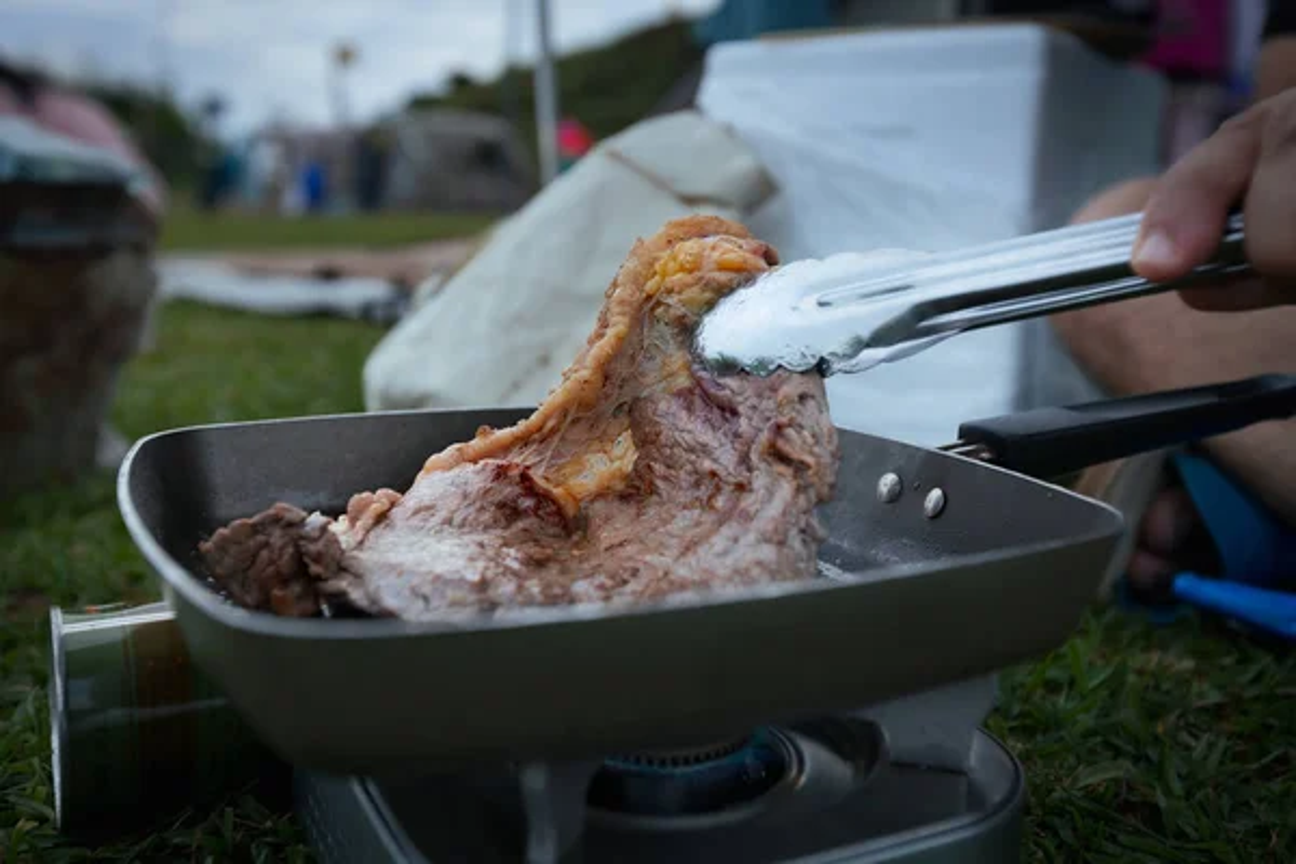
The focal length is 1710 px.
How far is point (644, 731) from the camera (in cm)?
37.7
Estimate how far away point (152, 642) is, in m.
0.454
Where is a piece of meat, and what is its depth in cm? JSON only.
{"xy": [586, 476], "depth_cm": 45.9}
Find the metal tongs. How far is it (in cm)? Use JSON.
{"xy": [932, 297], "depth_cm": 42.8}
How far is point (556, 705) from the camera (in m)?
0.368
